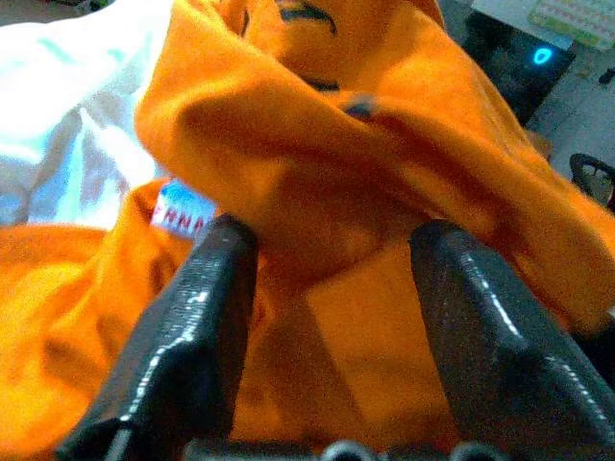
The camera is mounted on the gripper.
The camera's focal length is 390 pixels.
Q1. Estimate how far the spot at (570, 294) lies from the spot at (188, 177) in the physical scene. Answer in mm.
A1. Estimated: 99 mm.

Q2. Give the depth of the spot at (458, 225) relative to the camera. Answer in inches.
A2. Depth: 3.9 in.

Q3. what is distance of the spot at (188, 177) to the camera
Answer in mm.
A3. The spot at (188, 177) sits about 91 mm away.

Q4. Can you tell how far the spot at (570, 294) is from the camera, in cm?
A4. That's 9.7 cm.

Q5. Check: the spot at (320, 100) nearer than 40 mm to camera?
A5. no

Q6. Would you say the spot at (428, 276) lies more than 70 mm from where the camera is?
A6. yes

